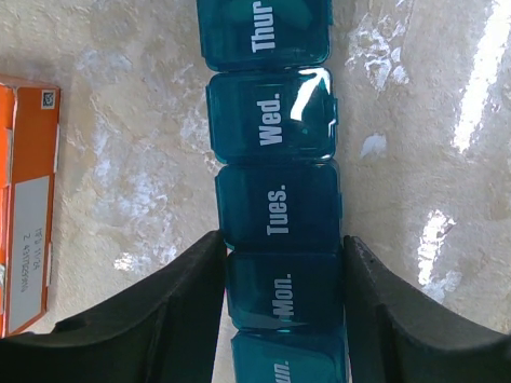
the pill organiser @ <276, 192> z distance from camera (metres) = 0.13
